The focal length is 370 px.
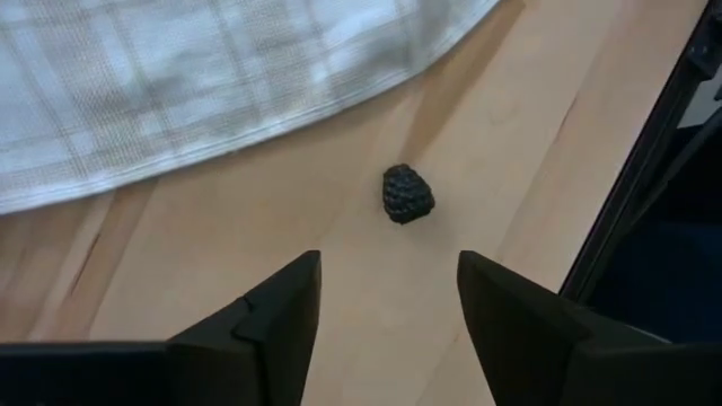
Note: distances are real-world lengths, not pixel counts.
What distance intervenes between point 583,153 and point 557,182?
23mm

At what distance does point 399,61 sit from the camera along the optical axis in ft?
0.537

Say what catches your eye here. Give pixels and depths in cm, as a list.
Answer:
- black frame rail (643, 193): 21.7 cm

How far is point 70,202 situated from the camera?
0.476ft

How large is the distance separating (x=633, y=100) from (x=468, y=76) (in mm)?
108

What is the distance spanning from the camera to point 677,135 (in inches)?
8.31

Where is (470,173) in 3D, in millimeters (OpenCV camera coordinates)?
(56, -17, 189)

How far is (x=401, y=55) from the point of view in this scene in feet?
0.532

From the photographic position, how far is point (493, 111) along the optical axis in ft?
0.616

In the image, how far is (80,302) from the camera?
152mm

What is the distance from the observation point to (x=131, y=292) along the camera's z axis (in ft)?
0.514

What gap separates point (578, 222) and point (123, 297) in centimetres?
23.7

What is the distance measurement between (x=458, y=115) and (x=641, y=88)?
0.389 ft

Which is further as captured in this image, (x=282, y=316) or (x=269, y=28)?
(x=269, y=28)

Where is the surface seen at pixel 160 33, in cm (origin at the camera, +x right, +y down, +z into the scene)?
(-7.9, -6.8, 14.2)

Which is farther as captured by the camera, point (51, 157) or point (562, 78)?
point (562, 78)

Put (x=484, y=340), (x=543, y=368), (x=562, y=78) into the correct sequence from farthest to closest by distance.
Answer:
(x=562, y=78)
(x=484, y=340)
(x=543, y=368)

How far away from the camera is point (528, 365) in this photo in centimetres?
7.1
